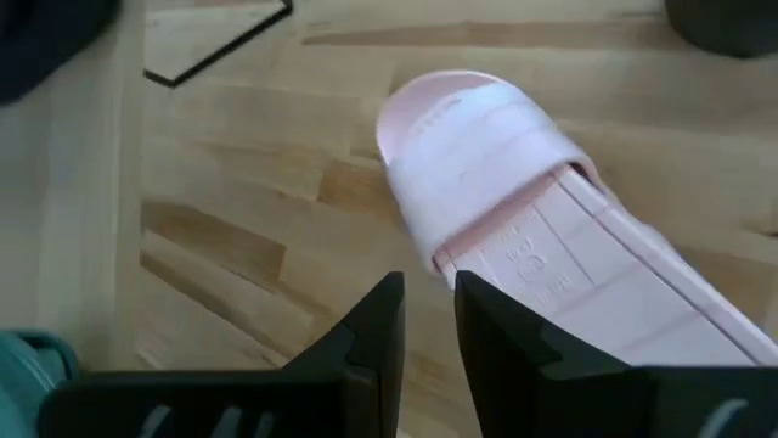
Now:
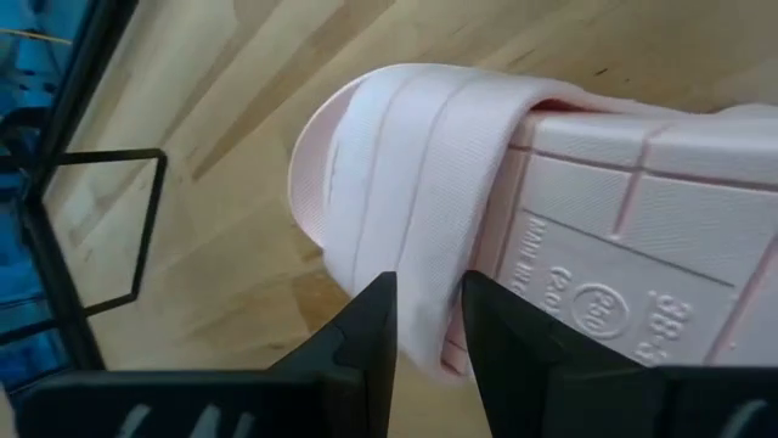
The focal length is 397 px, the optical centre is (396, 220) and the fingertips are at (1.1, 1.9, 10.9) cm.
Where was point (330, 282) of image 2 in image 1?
[358, 178]
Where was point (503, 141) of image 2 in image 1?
[545, 170]
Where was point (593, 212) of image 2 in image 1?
[563, 224]
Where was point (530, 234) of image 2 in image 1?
[528, 217]
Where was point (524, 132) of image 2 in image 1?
[559, 169]
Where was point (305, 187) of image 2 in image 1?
[397, 116]
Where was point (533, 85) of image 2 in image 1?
[575, 151]
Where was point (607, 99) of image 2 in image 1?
[603, 184]
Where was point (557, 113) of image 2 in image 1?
[579, 172]
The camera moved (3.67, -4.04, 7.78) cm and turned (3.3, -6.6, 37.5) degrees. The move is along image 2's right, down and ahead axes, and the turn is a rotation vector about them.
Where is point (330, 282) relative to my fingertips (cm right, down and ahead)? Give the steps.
Same point in image 1: (358, 178)
Lens distortion: small
Without the rotation = (358, 178) rotated by (-3.3, 6.6, -37.5) degrees = (390, 217)
Disparity in y = 217 − 282 = -65 px
Pixels from centre = 217 − 220 = -3 px
Depth = (focal length × move down − pixels from centre × move ahead) ÷ disparity = (397 × (-4.04) − (-3) × 7.78) ÷ (-65) = (-1603.88 − (-23.34)) ÷ (-65) = -1580.54 ÷ (-65) = 24.3 cm
Right of the camera = (x − centre x) × depth ÷ focal length = (330 − 396) × 24.3 ÷ 397 = -4.0 cm
Down from the camera = (y − centre y) × depth ÷ focal length = (282 − 220) × 24.3 ÷ 397 = 3.8 cm
From the fingertips = (right, down, depth) − fingertips = (-4.0, 3.8, 24.3) − (1.1, 1.9, 10.9) = (-5.1, 1.9, 13.4) cm
Would the fingertips close on that exact spot? no
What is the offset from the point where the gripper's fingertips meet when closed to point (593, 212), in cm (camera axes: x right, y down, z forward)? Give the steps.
Same point in image 1: (563, 224)
Lens distortion: small
Without the rotation = (563, 224) rotated by (-3.3, 6.6, -37.5) degrees = (588, 124)
Disparity in y = 124 − 212 = -88 px
Pixels from centre = 124 − 220 = -96 px
Depth = (focal length × move down − pixels from centre × move ahead) ÷ disparity = (397 × (-4.04) − (-96) × 7.78) ÷ (-88) = (-1603.88 − (-746.88)) ÷ (-88) = -857 ÷ (-88) = 9.7 cm
Right of the camera = (x − centre x) × depth ÷ focal length = (593 − 396) × 9.7 ÷ 397 = 4.8 cm
Down from the camera = (y − centre y) × depth ÷ focal length = (212 − 220) × 9.7 ÷ 397 = -0.2 cm
From the fingertips = (right, down, depth) − fingertips = (4.8, -0.2, 9.7) − (1.1, 1.9, 10.9) = (3.7, -2.1, -1.2) cm
Would the fingertips close on that exact spot? no
